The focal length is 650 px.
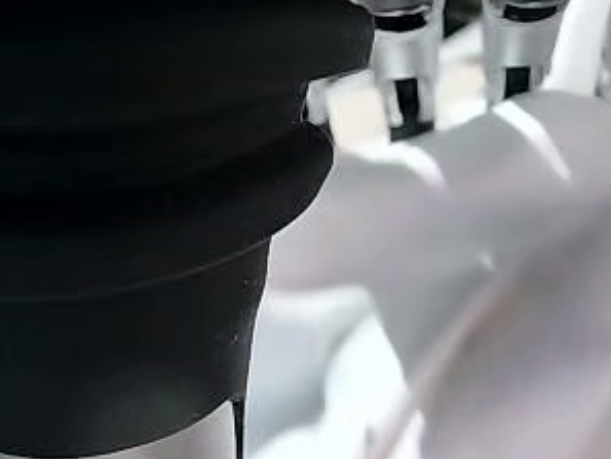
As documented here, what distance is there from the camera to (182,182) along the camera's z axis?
5.7 centimetres

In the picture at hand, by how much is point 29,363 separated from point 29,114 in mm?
23

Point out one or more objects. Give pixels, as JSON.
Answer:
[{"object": "crumpled white cloth", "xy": [603, 352]}]

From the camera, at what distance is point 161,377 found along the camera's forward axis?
62mm

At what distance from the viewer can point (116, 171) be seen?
0.054 meters

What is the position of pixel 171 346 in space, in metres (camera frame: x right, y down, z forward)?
(-0.012, 0.011, 0.061)

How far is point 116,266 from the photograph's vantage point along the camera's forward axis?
5.4 cm

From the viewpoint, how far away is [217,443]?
2.71 inches

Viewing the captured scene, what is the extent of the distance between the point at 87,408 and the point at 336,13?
43 millimetres

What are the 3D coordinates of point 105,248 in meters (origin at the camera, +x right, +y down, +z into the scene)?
(-0.015, 0.002, 0.054)

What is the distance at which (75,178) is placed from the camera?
0.176ft

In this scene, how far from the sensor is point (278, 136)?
0.064m

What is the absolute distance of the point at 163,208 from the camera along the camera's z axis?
0.055m
